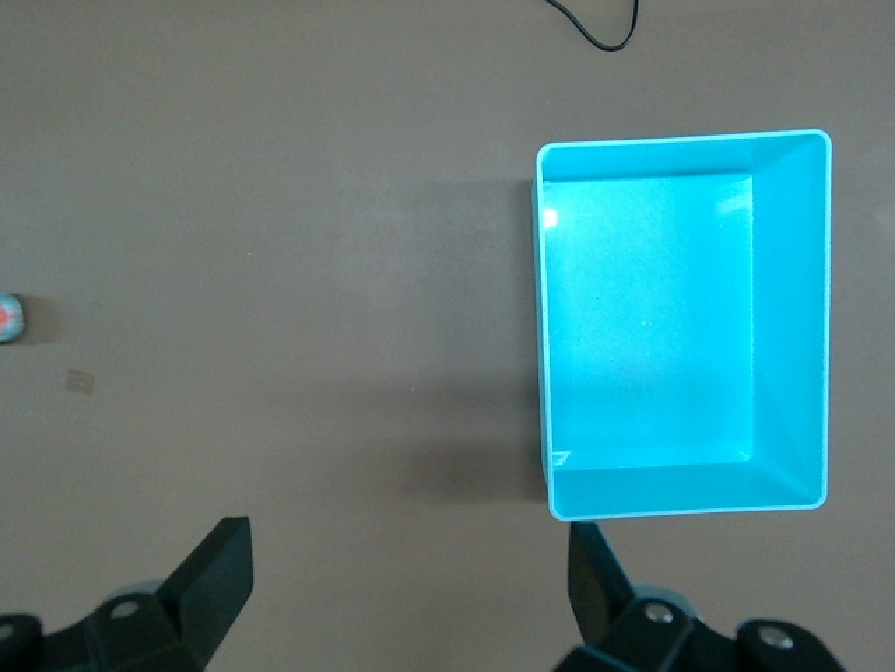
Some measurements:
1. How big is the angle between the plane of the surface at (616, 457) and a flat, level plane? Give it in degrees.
2
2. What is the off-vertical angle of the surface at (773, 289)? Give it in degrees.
0
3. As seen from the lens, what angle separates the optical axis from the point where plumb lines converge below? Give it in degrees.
5
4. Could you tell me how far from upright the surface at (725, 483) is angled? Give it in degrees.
4
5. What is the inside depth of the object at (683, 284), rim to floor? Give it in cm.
10.3
